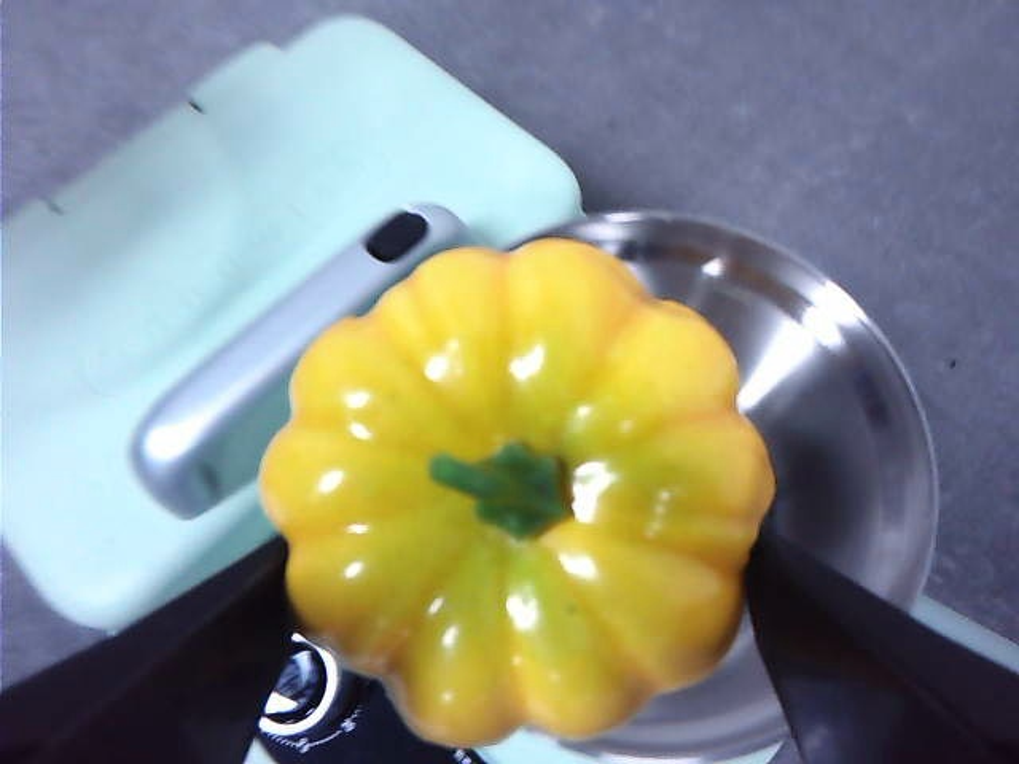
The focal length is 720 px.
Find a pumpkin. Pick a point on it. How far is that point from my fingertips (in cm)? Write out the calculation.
Where the fingertips would meet: at (527, 551), depth ≈ 12.3 cm
Pumpkin: at (516, 486), depth ≈ 10.0 cm
Ahead = object depth - fingertip depth = 10.0 - 12.3 = -2.3 cm
Right of the fingertips ≈ -0.2 cm
Down from the fingertips ≈ -1.5 cm
Straight-line distance = √(ahead² + right² + down²) = √((-2.3)² + (-0.2)² + (-1.5)²) = 2.8 cm
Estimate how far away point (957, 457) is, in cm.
34.1
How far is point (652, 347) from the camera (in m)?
0.11
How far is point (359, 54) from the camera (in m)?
0.33
